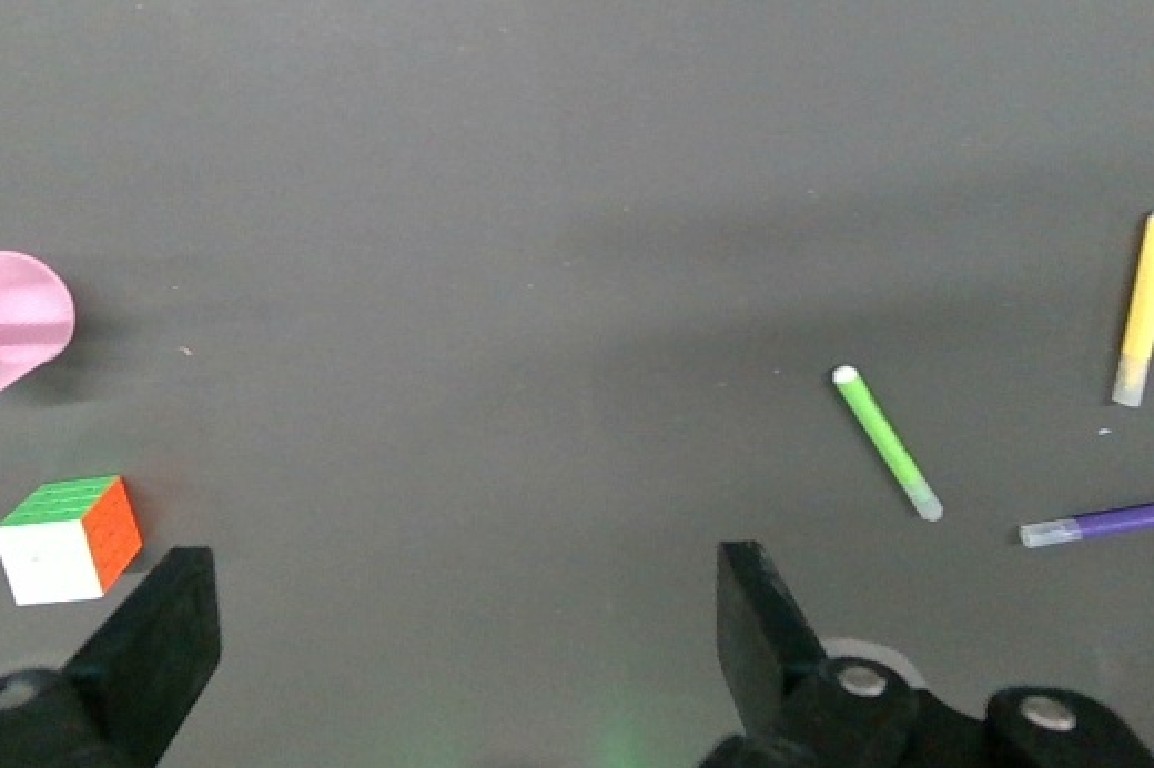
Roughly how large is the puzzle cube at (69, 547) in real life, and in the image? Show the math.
Physical size ~ 8.3 cm
Edge pixels: (51, 485), (85, 598)
Size in pixels = sqrt((85 - 51)**2 + (598 - 485)**2) = 118 px
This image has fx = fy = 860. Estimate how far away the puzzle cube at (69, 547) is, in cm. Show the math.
Distance from the camera = focal length * physical size / size in pixels = 860 * 8.3 / 118 = 60.5 cm
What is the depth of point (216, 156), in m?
0.546
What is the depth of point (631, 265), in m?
0.557
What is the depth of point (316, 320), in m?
0.575
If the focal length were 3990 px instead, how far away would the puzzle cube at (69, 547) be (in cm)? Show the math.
Distance from the camera = focal length * physical size / size in pixels = 3990 * 8.3 / 118 = 280.7 cm
